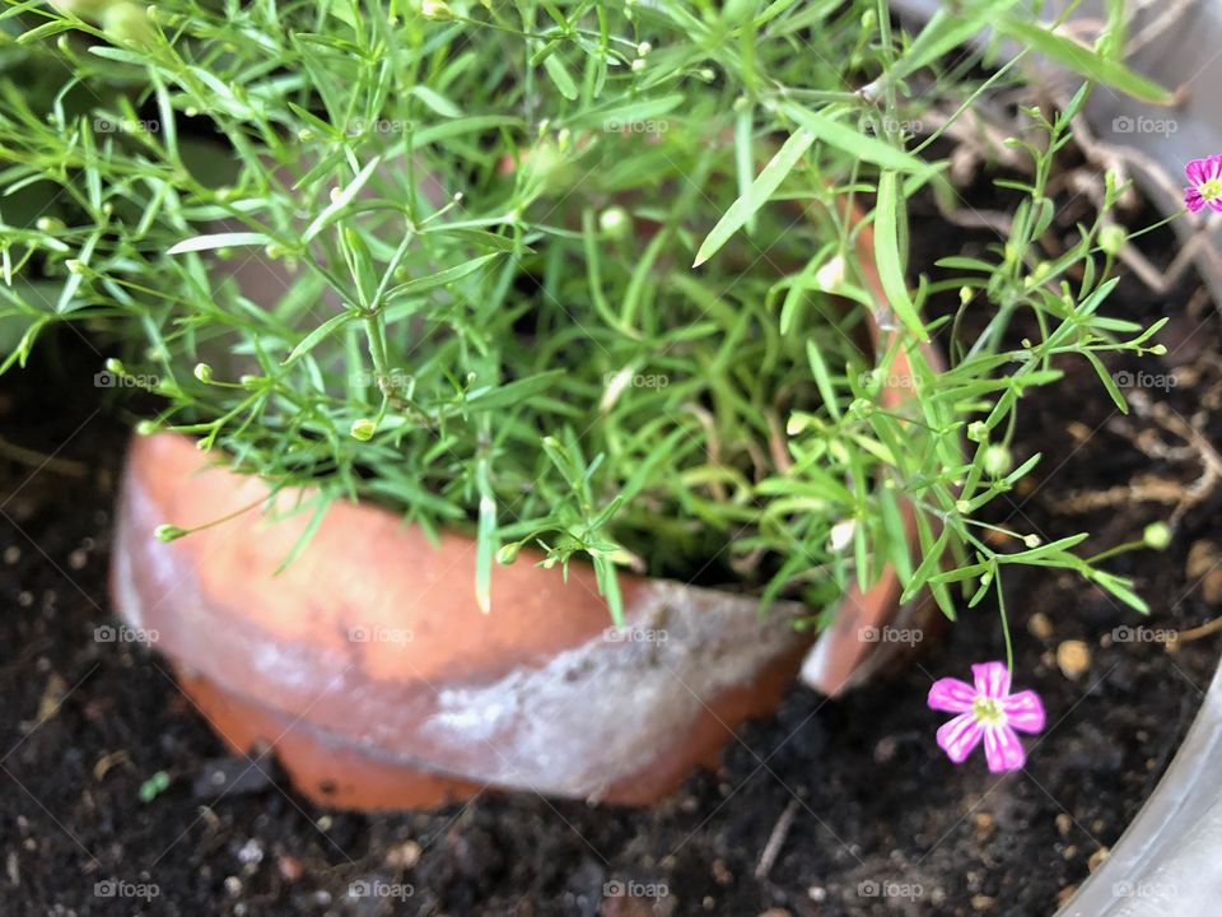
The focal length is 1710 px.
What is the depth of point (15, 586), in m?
0.210
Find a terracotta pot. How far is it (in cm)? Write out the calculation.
Location: (443, 662)
Edges: (119, 605), (889, 656)
Size in the image = √((889 − 119)² + (656 − 605)²) = 772 px
Real size ≈ 8.2 cm
Depth = focal length × real size / size in the image = 1710 × 8.2 / 772 = 18.2 cm
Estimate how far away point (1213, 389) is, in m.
0.193
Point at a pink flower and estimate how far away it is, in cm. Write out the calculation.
Location: (987, 716)
Edges: (933, 685), (1026, 757)
Size in the image = √((1026 − 933)² + (757 − 685)²) = 118 px
Real size ≈ 1.0 cm
Depth = focal length × real size / size in the image = 1710 × 1.0 / 118 = 14.5 cm
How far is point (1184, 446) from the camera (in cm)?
19.2
